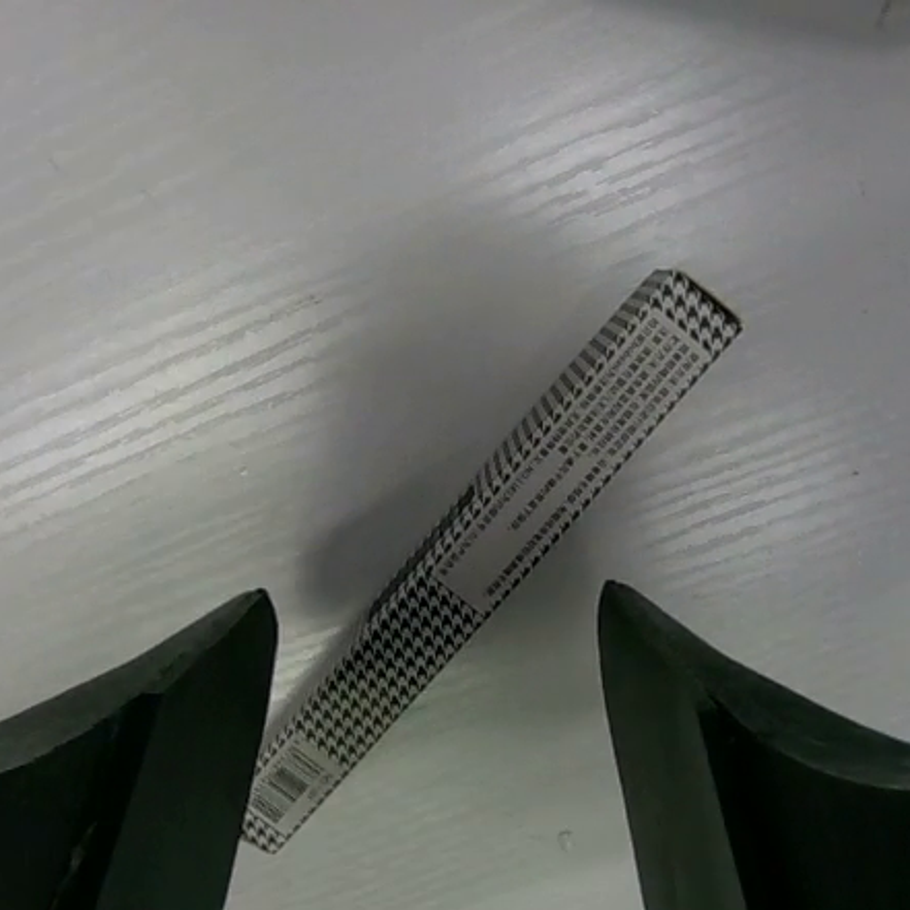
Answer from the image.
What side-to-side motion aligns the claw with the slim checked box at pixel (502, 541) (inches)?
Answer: Right 0.5 inches.
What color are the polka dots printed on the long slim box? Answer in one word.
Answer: Houndstooth
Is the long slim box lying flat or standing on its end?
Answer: The box is lying flat on the surface.
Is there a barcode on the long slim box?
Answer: Yes, there is a barcode near one end of the box.
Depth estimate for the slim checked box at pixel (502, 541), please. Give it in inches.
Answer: Approx. 5.9 inches.
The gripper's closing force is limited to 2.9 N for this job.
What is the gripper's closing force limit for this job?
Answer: The gripper's closing force is limited to 2.9 N.
